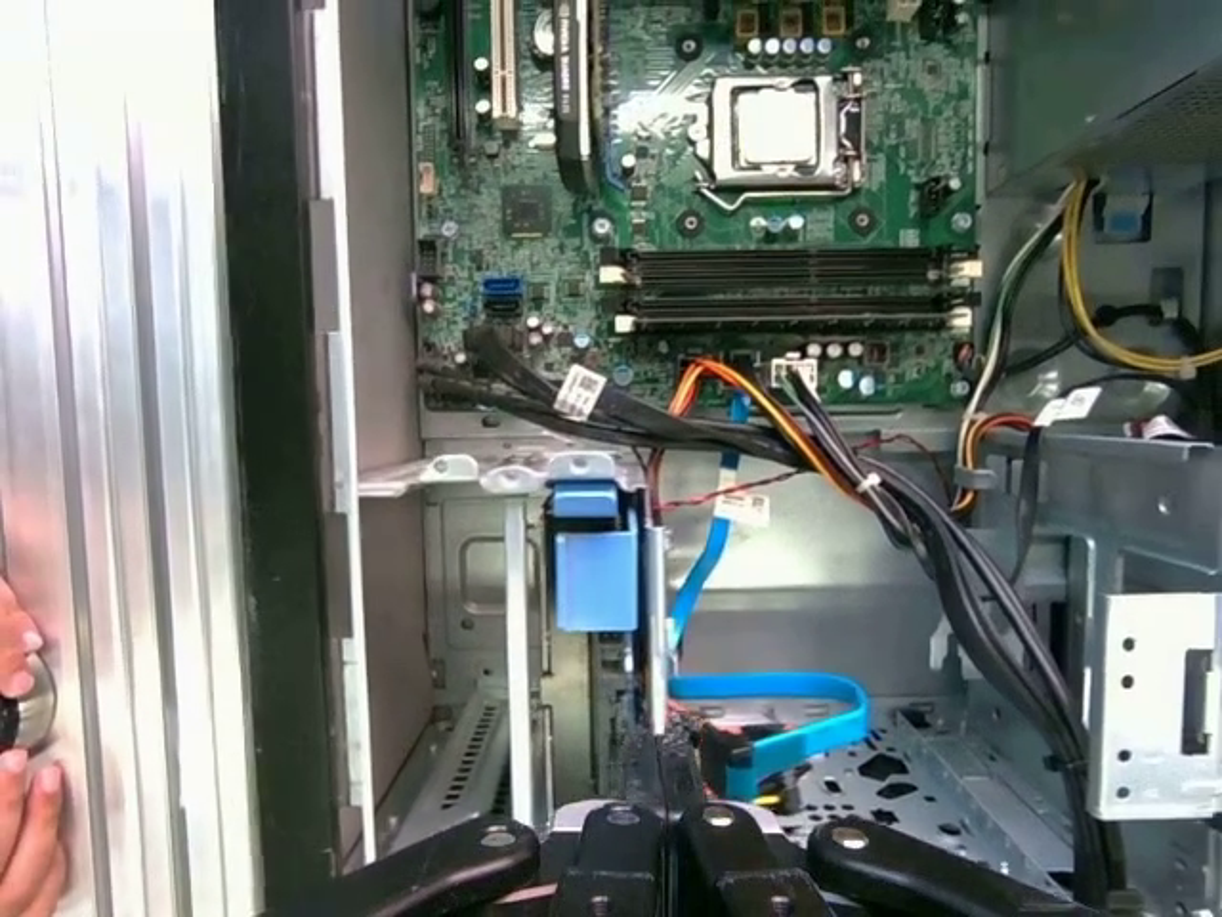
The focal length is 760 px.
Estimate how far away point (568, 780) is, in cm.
20.9
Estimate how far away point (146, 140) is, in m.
0.347
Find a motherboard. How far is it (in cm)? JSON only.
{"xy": [663, 182], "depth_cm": 32.7}
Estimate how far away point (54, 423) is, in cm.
35.7
